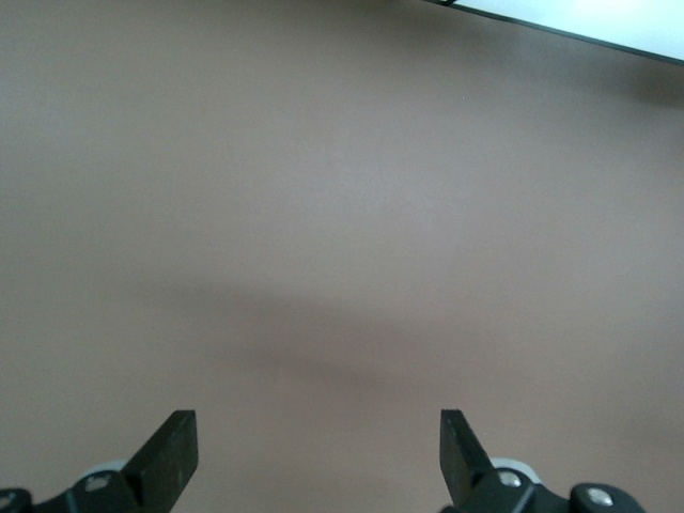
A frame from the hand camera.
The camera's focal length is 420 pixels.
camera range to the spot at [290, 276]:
21.4 in
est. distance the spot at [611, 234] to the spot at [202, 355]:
22.4 in
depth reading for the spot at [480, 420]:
22.0 in
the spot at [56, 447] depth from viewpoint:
21.6 in
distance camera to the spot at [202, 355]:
21.5 in
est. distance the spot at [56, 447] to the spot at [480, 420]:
22.5 in
